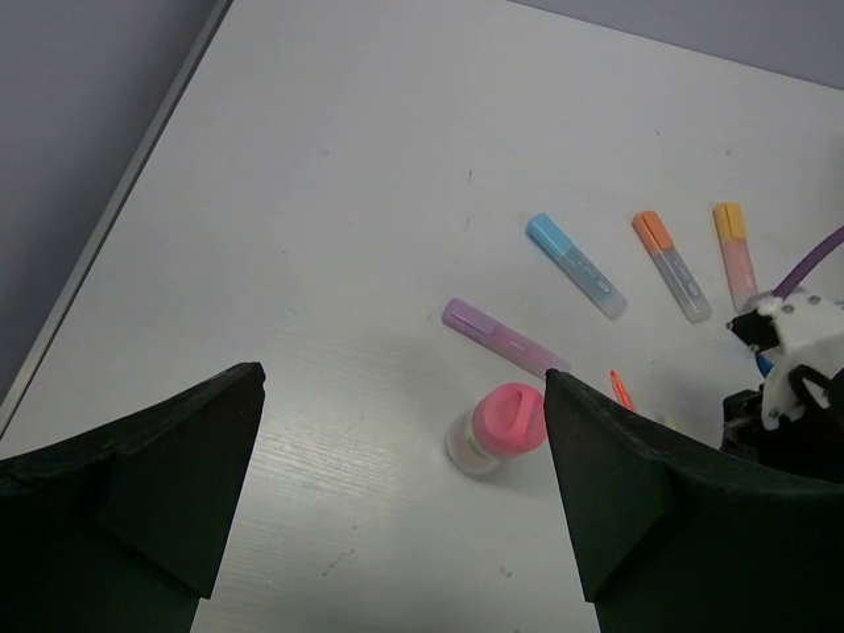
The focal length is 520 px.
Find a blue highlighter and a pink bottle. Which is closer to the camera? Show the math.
Blue highlighter: pixel (576, 265), depth ≈ 47.4 cm
Pink bottle: pixel (508, 425), depth ≈ 29.7 cm
Comparison: 29.7 < 47.4
Closer: pink bottle
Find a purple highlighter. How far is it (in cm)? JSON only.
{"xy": [501, 340], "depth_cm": 43.9}
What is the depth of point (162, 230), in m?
0.456
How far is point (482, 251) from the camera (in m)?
0.484
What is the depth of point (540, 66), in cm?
57.9
